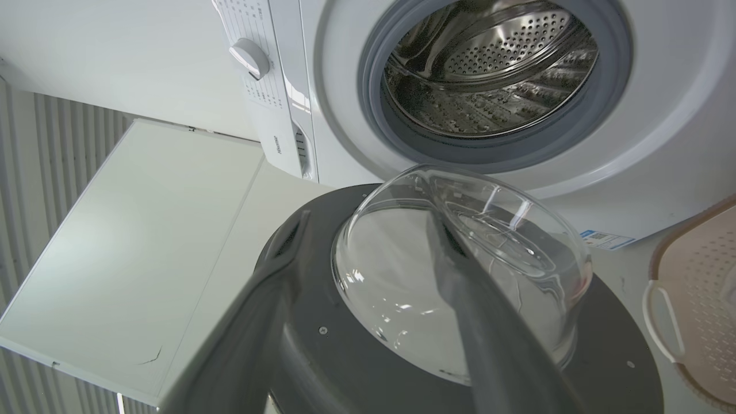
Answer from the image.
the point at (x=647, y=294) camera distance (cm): 41.2
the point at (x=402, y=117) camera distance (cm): 52.3
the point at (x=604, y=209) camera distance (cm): 52.2
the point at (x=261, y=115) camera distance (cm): 51.9
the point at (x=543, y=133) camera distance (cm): 46.4
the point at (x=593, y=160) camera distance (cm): 44.1
